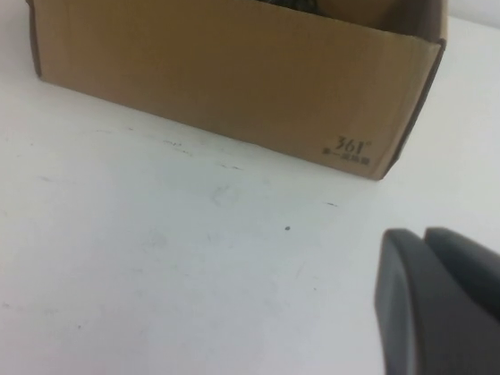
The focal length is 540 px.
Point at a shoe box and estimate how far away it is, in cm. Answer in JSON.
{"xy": [324, 90], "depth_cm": 40.2}
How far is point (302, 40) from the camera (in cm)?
38.3
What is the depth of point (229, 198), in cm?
40.5
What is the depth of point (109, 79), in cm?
46.8
